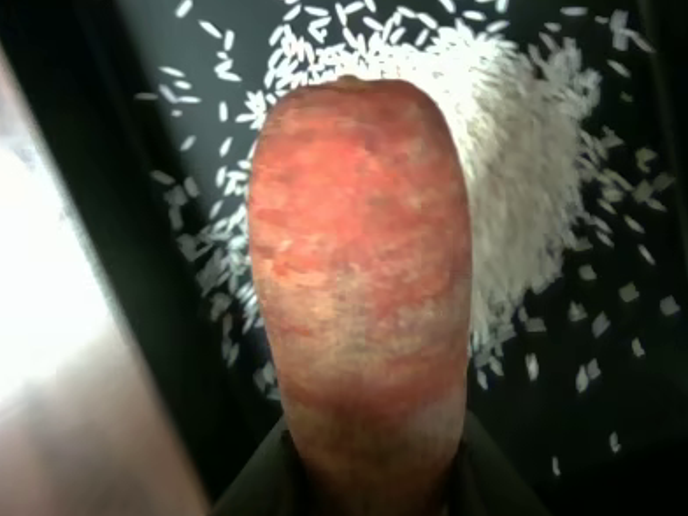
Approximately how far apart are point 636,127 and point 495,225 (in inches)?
2.24

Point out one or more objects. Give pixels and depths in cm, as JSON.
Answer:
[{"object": "small orange carrot", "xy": [357, 258], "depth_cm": 6.2}]

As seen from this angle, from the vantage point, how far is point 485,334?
0.201 metres

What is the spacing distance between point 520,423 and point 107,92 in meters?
0.182

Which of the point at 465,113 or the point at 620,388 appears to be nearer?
the point at 465,113

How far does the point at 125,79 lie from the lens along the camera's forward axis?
175 mm

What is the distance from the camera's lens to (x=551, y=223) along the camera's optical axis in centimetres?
19.1

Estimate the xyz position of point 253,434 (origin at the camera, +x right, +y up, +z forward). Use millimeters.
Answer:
(-32, -63, 207)

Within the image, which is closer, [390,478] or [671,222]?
[390,478]

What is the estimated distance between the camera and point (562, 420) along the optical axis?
0.212m

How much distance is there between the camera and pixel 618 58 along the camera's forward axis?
17.8 cm

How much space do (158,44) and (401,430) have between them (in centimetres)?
14.9

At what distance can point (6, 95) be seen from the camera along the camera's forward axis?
0.178 meters

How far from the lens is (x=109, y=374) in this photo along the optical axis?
203 millimetres

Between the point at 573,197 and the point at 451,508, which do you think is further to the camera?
the point at 573,197

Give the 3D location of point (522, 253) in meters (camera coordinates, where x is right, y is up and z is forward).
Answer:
(0.061, 0.002, 0.194)

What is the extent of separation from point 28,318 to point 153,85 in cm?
9.0

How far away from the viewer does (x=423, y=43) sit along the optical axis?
175 mm
